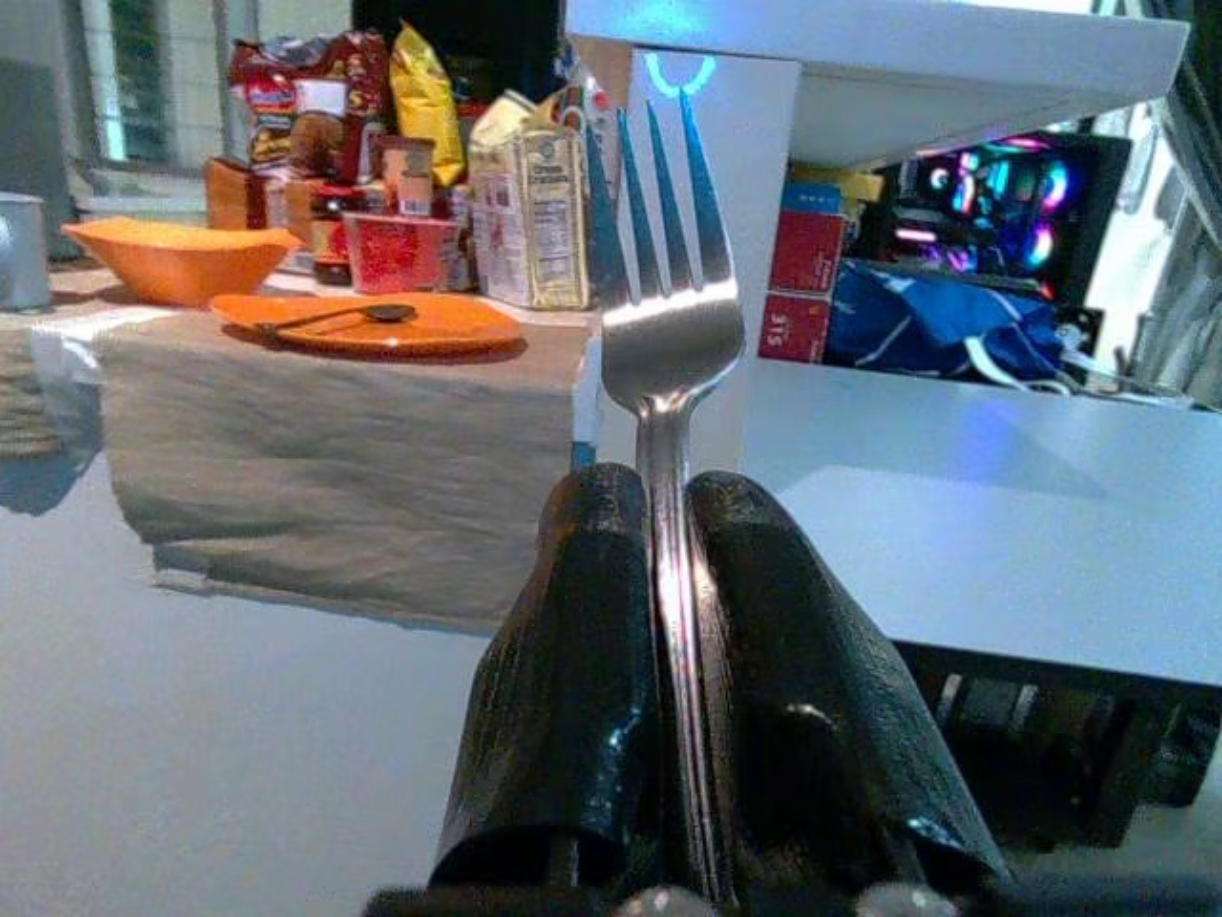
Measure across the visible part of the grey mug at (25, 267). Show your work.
Actual size ~ 8.1 cm
Endpoints: (25, 195), (25, 308)
Size in pixels = 308 - 195 = 113 px
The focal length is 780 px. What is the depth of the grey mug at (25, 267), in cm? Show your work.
Depth = focal length * actual size / size in pixels = 780 * 8.1 / 113 = 55.9 cm
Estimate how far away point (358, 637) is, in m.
0.587
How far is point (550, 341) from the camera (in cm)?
63.1
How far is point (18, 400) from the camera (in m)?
0.532
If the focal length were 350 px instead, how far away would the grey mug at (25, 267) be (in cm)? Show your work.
Depth = focal length * actual size / size in pixels = 350 * 8.1 / 113 = 25.1 cm
